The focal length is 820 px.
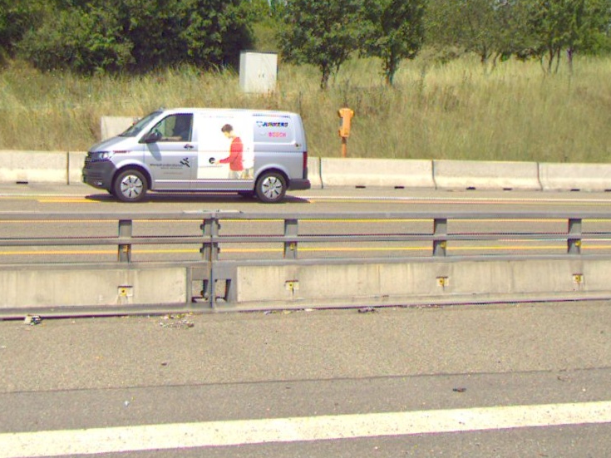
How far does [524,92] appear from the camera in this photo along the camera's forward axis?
106 ft

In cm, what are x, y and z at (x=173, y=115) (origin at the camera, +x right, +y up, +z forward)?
(-423, 345, 2564)

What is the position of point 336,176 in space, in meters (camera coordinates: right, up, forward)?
(0.61, 1.11, 17.98)

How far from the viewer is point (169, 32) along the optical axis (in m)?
44.3

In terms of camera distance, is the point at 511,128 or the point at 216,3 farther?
the point at 216,3

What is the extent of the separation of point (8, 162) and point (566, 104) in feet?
70.7

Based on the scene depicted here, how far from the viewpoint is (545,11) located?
37328 mm

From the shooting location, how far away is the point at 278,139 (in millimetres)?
17387

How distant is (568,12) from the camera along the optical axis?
36.1m

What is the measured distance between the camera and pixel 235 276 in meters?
7.07

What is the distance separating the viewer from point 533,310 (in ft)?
25.0

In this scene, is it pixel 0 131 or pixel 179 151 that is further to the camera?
pixel 0 131

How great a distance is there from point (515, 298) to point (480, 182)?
56.7ft

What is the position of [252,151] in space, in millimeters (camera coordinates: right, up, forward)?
(-1151, 1562, 17160)

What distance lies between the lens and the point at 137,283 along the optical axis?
6768 millimetres

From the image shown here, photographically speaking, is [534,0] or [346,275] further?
[534,0]

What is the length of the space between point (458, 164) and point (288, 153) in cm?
881

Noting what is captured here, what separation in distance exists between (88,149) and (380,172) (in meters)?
8.34

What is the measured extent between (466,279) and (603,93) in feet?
92.0

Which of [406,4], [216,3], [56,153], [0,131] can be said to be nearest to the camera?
[56,153]

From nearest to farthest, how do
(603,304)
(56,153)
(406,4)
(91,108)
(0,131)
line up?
1. (603,304)
2. (56,153)
3. (0,131)
4. (91,108)
5. (406,4)

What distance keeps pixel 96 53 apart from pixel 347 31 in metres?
17.4

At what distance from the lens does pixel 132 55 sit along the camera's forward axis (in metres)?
43.4
